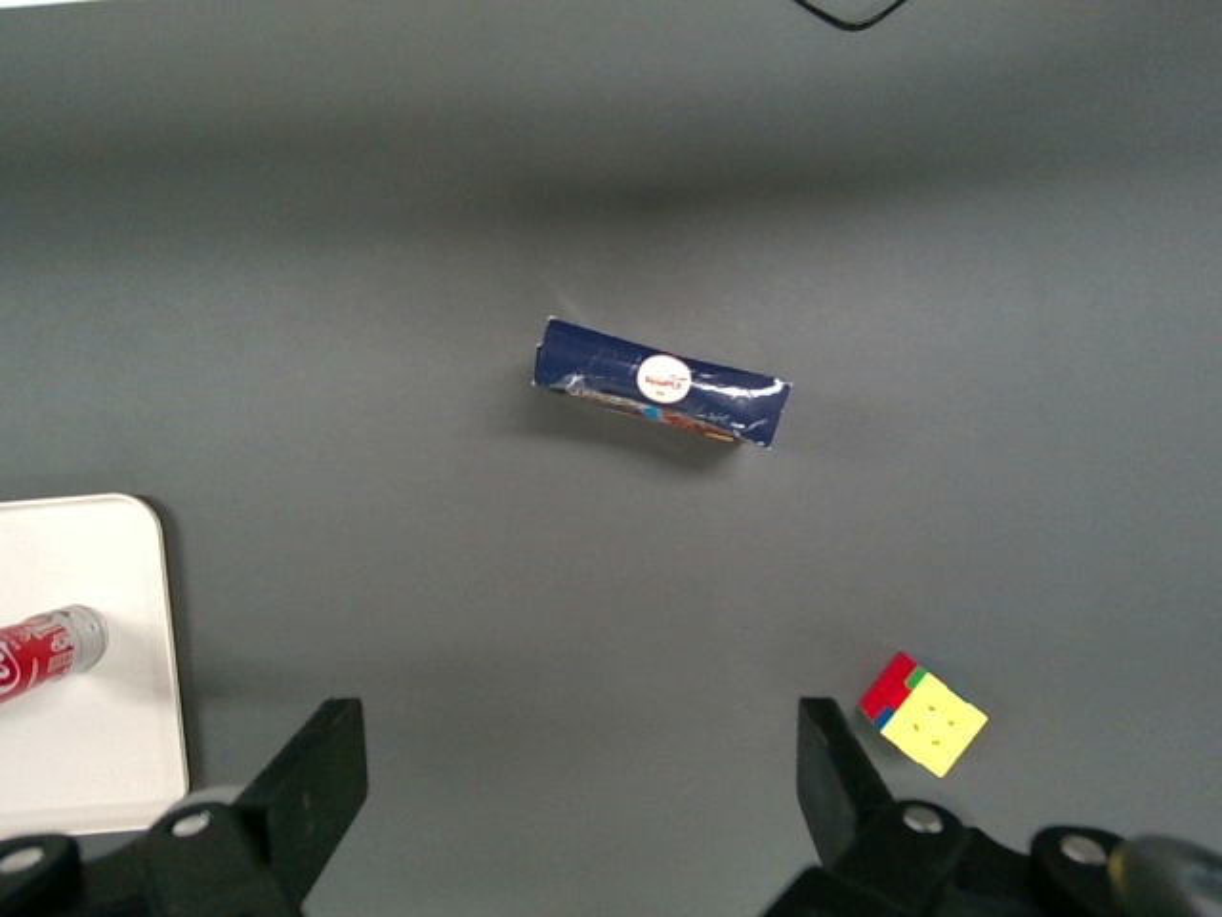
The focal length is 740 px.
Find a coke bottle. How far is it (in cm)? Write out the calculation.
Pixel: (42, 656)
Edge pixels: (35, 615), (57, 678)
Apparent span = √((57 - 35)² + (678 - 615)²) = 67 px
Actual span ≈ 4.9 cm
Depth = focal length × actual span / apparent span = 740 × 4.9 / 67 = 54.1 cm
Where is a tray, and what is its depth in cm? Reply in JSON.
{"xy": [115, 746], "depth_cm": 58.6}
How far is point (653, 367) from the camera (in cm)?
44.8
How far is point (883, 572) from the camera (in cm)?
57.8
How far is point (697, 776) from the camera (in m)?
0.585
